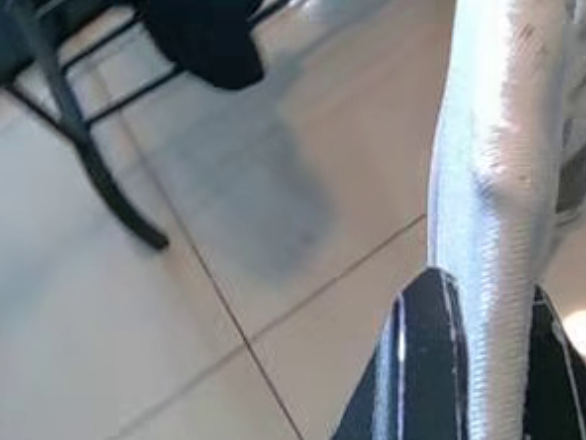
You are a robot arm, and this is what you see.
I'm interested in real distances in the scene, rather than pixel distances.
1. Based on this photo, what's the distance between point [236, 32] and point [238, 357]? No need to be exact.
0.41 meters
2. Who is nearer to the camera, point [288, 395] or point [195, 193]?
point [288, 395]
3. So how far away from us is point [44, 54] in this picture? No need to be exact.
1.09 meters
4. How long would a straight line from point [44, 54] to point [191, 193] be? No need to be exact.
0.26 meters
